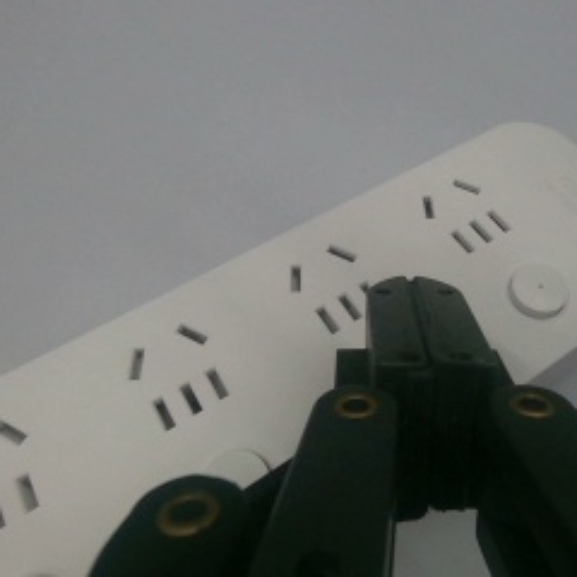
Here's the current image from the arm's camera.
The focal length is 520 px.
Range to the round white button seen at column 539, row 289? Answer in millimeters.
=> 129 millimeters.
